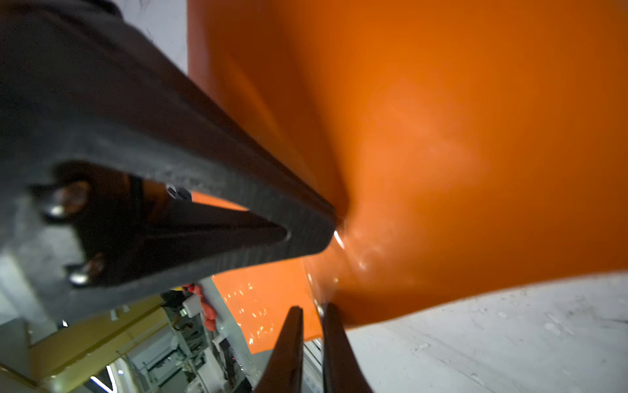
The surface at (x=254, y=310) lies at roughly 0.139 m from the camera.
Of the two, the surface at (x=90, y=255) and the surface at (x=528, y=309), the farther is the surface at (x=528, y=309).
In this image, the depth of the surface at (x=540, y=350) is roughly 0.114 m.
The surface at (x=379, y=349) is at a depth of 0.202 m.
The surface at (x=325, y=313) lies at roughly 0.086 m from the camera.
Along the camera's viewing axis, the surface at (x=139, y=275) is 0.061 m out.
distance from the surface at (x=254, y=310) to the surface at (x=379, y=349) is roughly 0.134 m
